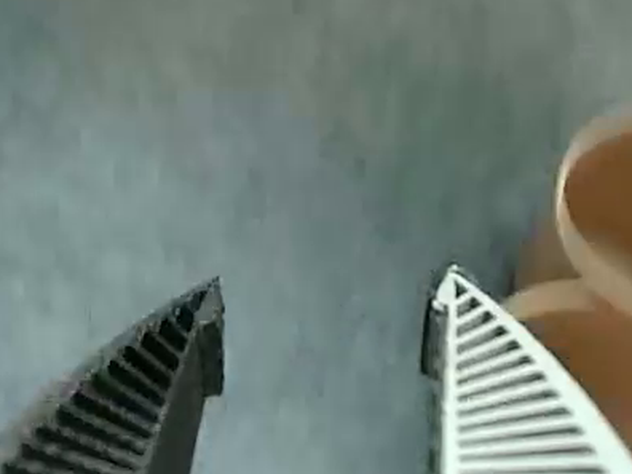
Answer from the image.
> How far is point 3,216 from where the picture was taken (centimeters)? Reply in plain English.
From the lens, point 3,216 is about 30.3 centimeters away.
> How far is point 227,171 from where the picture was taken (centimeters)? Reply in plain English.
From the lens, point 227,171 is about 31.3 centimeters away.
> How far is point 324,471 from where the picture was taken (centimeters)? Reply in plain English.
From the lens, point 324,471 is about 29.4 centimeters away.
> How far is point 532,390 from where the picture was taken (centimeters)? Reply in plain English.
From the lens, point 532,390 is about 10.0 centimeters away.
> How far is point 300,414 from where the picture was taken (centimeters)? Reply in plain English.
From the lens, point 300,414 is about 29.6 centimeters away.
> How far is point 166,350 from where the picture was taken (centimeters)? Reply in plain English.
From the lens, point 166,350 is about 11.3 centimeters away.
